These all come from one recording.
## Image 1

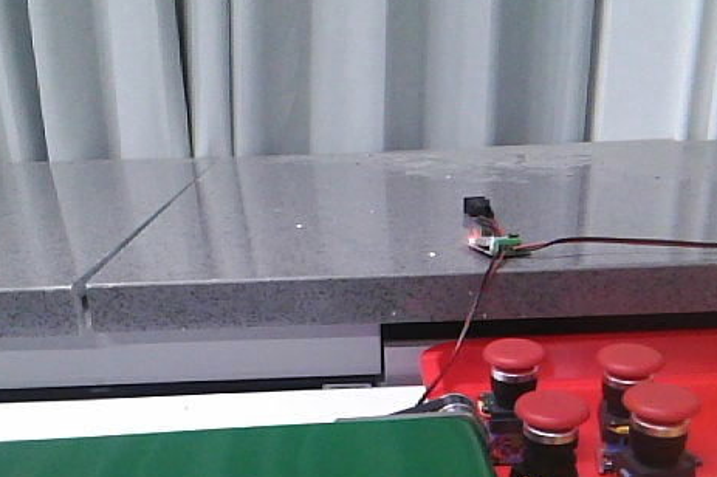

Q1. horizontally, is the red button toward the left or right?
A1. right

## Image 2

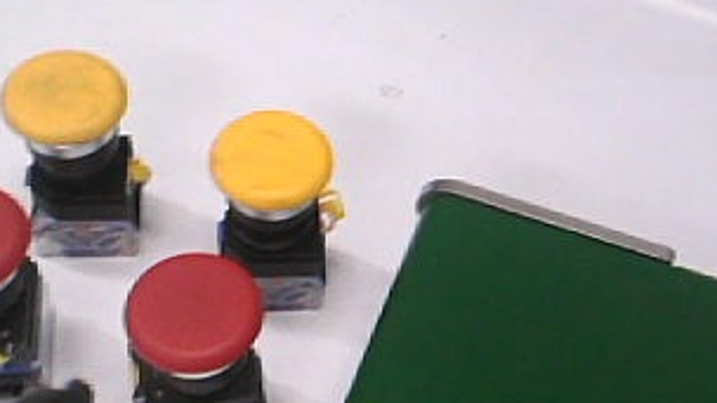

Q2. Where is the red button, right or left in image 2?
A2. left

